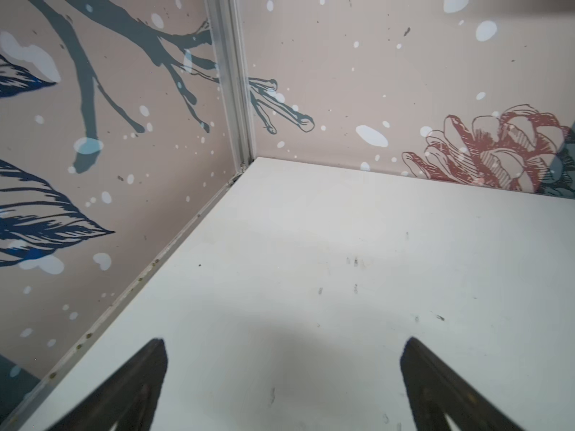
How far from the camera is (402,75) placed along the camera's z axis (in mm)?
399

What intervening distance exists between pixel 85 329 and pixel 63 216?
0.139 meters

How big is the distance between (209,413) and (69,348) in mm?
213

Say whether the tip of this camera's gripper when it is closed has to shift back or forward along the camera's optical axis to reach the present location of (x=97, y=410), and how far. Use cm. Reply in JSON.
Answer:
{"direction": "back", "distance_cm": 3.3}

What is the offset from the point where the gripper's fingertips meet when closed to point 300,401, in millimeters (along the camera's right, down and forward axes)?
(14, 94, 107)

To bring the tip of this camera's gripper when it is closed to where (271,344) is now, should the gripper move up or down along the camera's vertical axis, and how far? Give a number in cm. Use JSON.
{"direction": "down", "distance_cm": 6.7}

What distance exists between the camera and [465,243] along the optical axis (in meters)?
0.321

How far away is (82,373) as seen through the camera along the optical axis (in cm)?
22.0

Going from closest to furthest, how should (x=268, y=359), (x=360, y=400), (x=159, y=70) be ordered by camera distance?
1. (x=360, y=400)
2. (x=268, y=359)
3. (x=159, y=70)

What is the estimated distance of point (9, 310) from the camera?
22.5 cm

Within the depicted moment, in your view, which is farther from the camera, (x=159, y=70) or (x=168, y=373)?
(x=159, y=70)

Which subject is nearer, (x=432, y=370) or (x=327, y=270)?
(x=432, y=370)

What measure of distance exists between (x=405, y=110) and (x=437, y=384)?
1.458ft

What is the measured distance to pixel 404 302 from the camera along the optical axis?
0.264 metres

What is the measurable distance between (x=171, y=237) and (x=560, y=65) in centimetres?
62.3

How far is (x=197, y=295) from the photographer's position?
10.91 inches

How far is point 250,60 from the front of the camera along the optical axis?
0.455 meters

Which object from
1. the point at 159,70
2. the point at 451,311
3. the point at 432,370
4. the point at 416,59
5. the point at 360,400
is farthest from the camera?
the point at 416,59

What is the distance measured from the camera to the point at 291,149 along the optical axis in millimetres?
532

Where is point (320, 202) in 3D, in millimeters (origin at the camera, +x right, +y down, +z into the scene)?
(54, -21, 398)

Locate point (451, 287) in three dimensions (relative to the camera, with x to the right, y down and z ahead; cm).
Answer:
(18.2, 7.5, 27.5)

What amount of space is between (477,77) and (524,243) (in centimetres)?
23.9

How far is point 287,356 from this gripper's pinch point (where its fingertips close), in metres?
0.151

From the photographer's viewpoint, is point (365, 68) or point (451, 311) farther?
point (365, 68)

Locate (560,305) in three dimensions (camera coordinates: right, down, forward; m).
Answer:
(0.278, 0.085, 0.256)

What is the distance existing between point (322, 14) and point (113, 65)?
314 millimetres

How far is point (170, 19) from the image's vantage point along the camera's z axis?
0.333 meters
